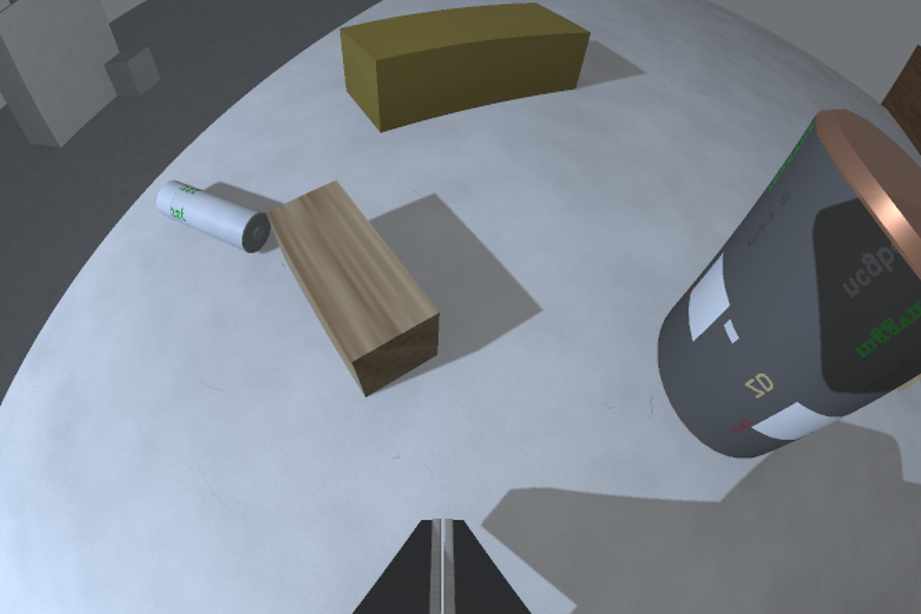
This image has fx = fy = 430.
How much lateral travel brings the tool tip in line with the block near (356, 286)?
0.026 meters left or so.
In this image, is the block near (458, 60) less than 0.4 meters from the tips of the fingers?
Yes.
How far forward of the tool tip is the block near (356, 286), along the tool axis?
Estimated 0.040 meters.
Is the battery at a distance of less than 0.2 meters from the tips of the gripper fingers?
Yes.
Does the can sit on the left-hand side of the gripper in this picture?
No.
